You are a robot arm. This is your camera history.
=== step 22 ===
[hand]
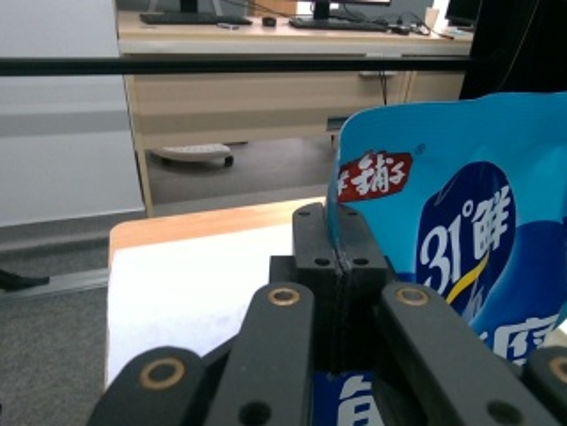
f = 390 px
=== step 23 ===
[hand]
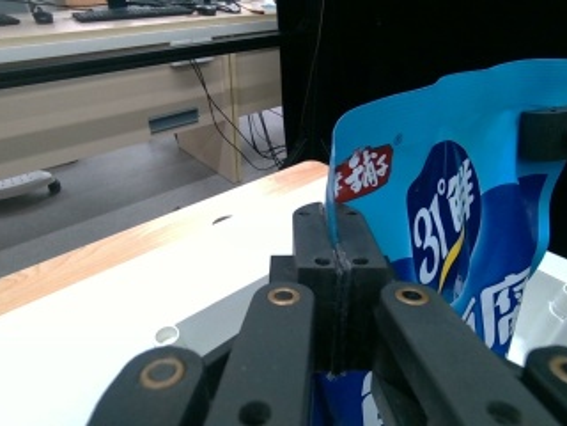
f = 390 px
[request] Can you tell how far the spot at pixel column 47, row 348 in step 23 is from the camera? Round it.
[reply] 0.4 m
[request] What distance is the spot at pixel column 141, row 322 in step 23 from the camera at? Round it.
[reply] 0.4 m
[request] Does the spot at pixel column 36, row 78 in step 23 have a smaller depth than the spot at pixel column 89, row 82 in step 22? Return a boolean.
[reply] true
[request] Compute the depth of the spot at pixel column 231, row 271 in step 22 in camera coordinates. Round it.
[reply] 0.5 m
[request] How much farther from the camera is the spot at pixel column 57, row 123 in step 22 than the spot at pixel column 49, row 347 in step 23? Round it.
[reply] 0.9 m
